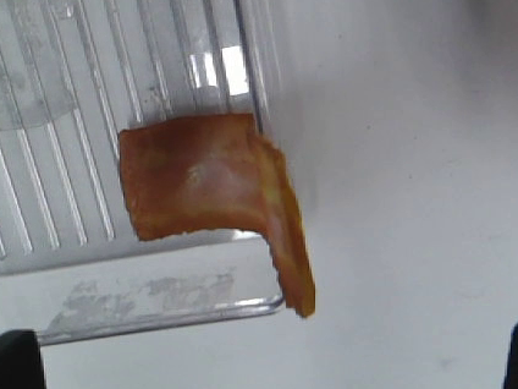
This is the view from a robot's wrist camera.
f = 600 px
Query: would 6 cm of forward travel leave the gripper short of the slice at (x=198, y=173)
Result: yep
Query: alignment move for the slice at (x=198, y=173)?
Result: Move 2.6 cm to the left and 0.8 cm up to align with the slice at (x=198, y=173).
